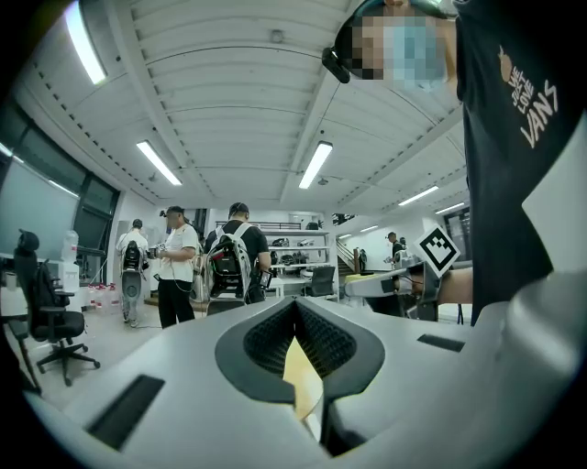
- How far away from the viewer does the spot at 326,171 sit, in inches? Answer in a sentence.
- Along the camera's viewing axis, the spot at 326,171 is 111.5 inches out.
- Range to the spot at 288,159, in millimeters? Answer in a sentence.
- Relative to the camera, the spot at 288,159 sits at a depth of 2443 millimeters.
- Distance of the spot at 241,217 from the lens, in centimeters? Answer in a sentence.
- The z-distance from the camera to the spot at 241,217 is 125.5 centimeters.
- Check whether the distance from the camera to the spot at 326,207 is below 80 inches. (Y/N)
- N
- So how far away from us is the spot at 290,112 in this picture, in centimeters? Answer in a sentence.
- Along the camera's viewing axis, the spot at 290,112 is 148.7 centimeters out.
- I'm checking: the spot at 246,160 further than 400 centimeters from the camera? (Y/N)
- N
